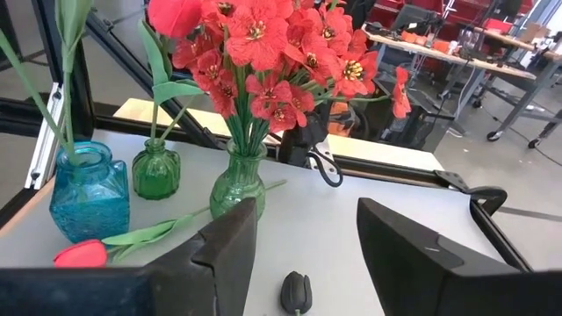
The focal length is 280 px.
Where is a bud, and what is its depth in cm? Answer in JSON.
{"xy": [297, 292], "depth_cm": 31.8}
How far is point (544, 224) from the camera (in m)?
2.080
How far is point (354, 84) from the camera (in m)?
0.159
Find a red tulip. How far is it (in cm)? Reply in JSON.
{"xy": [81, 254], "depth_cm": 29.1}
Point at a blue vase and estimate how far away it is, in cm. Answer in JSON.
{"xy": [88, 193], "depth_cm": 27.9}
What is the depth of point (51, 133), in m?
0.400
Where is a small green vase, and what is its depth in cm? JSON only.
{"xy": [155, 171], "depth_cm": 39.3}
